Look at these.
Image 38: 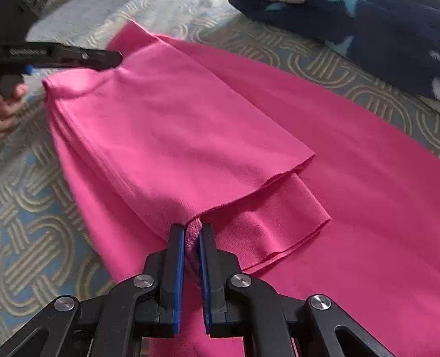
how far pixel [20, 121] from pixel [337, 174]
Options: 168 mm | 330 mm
330 mm

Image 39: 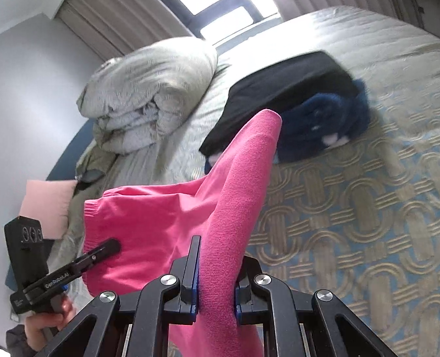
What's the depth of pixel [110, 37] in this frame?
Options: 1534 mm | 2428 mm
1534 mm

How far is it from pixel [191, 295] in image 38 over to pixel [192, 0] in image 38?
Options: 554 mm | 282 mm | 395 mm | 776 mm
395 mm

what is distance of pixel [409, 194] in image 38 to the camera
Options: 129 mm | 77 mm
129 mm

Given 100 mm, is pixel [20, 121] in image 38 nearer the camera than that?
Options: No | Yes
No

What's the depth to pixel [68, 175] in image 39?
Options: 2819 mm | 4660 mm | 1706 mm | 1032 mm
1032 mm

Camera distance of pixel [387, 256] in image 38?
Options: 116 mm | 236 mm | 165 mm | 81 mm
116 mm

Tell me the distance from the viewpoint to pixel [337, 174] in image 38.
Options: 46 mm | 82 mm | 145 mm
145 mm

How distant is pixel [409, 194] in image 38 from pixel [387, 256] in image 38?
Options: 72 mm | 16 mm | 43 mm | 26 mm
43 mm

